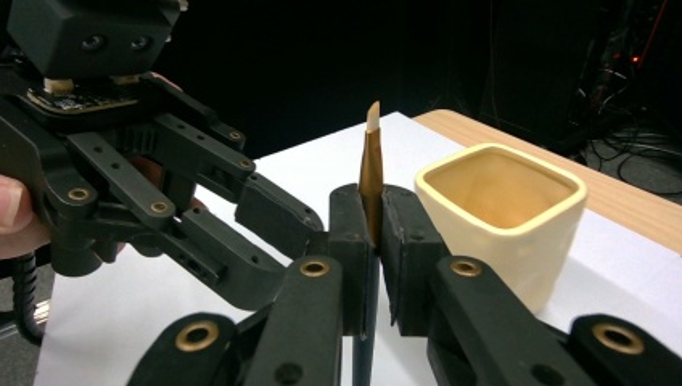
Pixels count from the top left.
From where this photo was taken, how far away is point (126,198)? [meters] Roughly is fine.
0.1

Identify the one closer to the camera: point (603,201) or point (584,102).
point (603,201)

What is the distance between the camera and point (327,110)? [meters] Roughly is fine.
1.2

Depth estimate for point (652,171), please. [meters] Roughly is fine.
1.4

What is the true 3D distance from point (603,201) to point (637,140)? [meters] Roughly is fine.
1.5

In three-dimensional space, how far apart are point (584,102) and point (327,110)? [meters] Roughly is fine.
1.1

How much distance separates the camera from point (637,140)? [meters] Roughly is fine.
1.5

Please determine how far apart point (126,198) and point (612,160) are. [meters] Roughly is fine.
1.8

